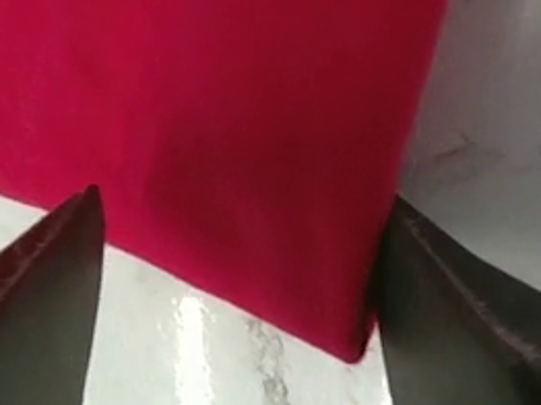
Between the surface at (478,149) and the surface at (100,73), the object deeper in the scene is the surface at (100,73).
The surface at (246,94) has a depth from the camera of 143 mm.
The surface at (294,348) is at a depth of 181 mm.
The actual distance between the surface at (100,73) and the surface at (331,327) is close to 68 mm.
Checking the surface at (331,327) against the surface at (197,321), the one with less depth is the surface at (331,327).
